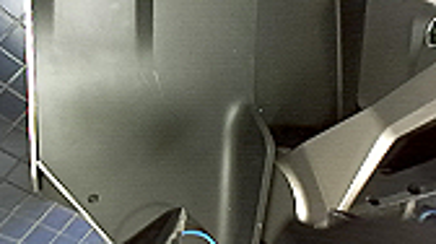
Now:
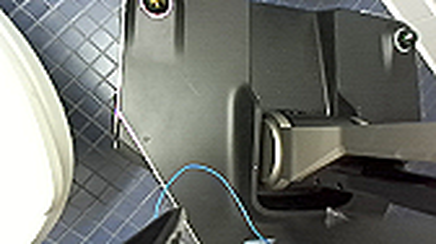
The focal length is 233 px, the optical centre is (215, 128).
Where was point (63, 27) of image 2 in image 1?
out of view
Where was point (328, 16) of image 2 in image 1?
out of view
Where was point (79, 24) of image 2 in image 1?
out of view
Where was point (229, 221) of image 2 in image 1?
out of view
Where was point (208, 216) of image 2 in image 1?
out of view
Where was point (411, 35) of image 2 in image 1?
out of view
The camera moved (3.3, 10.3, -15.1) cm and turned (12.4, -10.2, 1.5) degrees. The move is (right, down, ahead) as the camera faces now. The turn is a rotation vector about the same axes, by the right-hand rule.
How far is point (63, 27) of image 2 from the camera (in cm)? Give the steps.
Same point in image 1: out of view, so can't triangulate
Depth ~ 60.8 cm
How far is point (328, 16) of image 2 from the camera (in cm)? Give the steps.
Same point in image 1: out of view, so can't triangulate
Depth ~ 49.9 cm
